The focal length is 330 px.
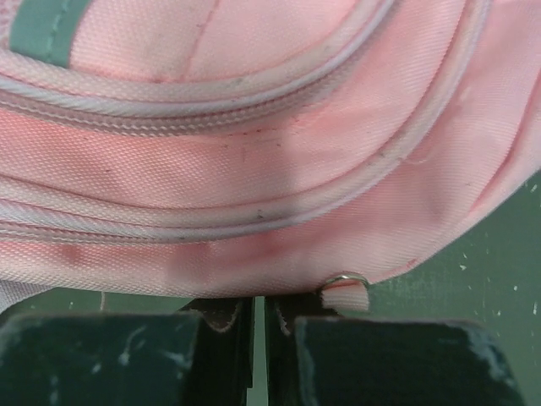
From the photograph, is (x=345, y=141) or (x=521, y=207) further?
(x=521, y=207)

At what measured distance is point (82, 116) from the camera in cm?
6.7

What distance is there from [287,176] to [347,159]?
1.6 cm

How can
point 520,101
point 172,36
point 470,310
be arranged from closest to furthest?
1. point 172,36
2. point 520,101
3. point 470,310

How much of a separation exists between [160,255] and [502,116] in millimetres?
104

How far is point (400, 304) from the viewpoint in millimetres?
172

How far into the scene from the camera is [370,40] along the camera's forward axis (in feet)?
0.27

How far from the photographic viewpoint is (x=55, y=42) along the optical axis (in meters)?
0.06

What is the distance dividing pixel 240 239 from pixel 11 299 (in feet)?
0.49

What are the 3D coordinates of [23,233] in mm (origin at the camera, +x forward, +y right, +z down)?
(73, -55, 6)

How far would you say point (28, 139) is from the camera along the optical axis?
7.0cm

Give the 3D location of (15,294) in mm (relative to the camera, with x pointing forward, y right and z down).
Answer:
(164, -127, 44)

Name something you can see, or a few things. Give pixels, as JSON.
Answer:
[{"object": "metal ring", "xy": [345, 277]}]

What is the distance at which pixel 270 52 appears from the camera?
7.4 cm

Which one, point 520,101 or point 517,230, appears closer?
point 520,101

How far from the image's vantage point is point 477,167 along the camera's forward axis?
0.311 feet

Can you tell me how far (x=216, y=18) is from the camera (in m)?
0.07

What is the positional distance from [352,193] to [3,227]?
8.2 centimetres
